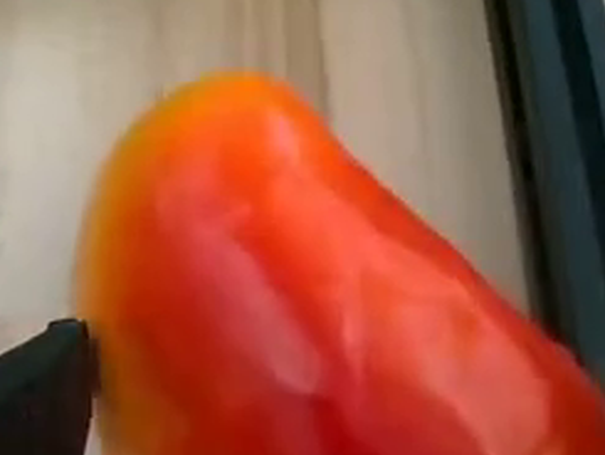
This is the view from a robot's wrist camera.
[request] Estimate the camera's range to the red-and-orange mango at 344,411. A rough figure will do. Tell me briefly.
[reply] The z-distance from the camera to the red-and-orange mango at 344,411 is 96 mm.
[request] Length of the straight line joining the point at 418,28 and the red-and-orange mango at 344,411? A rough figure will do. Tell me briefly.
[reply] The distance of the point at 418,28 from the red-and-orange mango at 344,411 is about 120 mm.
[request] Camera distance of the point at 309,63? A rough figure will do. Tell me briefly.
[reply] Looking through the camera, the point at 309,63 is about 184 mm away.
